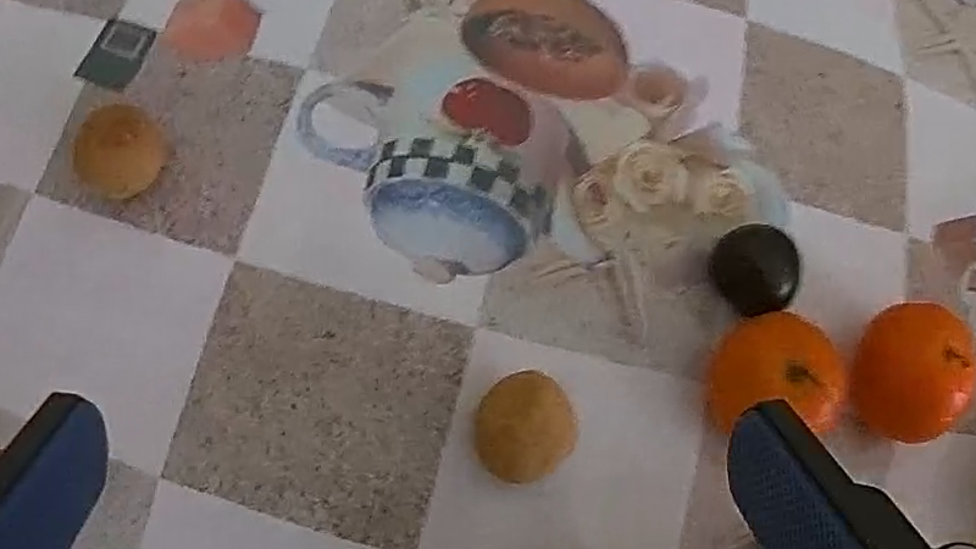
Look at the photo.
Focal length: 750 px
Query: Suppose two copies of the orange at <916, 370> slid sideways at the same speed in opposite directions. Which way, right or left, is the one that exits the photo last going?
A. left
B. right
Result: A
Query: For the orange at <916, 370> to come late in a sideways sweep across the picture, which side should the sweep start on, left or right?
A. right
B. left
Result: B
